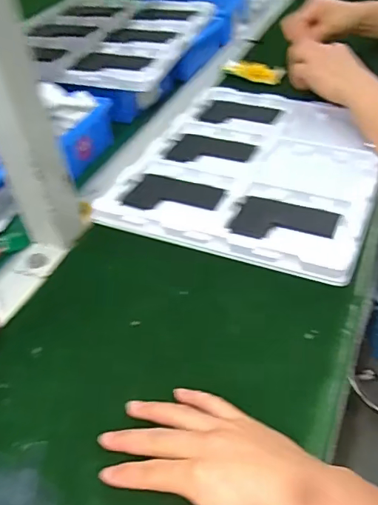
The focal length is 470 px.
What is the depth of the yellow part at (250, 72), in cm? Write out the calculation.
Opposite edges: (224, 65), (282, 78)
True size ≈ 9.5 cm
Size in the image = √((282 − 224)² + (78 − 65)²) = 59 px
Distance = focal length × true size / size in the image = 470 × 9.5 / 59 = 75.7 cm
